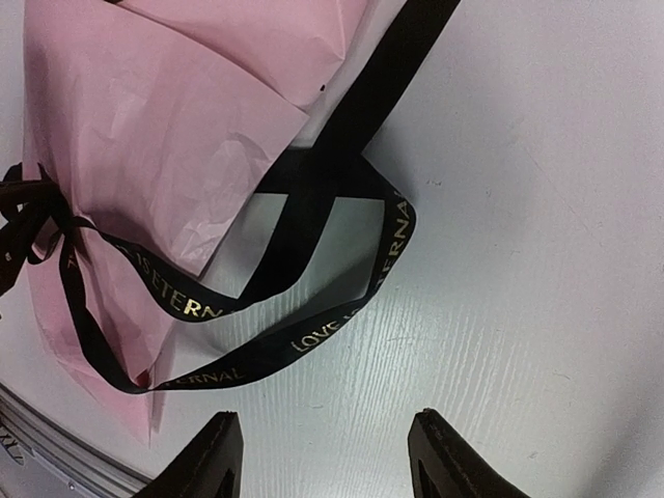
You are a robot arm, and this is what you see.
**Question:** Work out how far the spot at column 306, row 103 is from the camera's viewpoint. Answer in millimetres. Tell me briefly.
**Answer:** Roughly 152 mm.

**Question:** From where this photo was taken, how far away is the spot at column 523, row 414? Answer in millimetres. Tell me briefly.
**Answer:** Somewhere near 182 mm.

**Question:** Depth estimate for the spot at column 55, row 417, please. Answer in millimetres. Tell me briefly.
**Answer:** 302 mm from the camera.

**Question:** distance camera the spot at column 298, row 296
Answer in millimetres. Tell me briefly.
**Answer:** Its depth is about 202 mm.

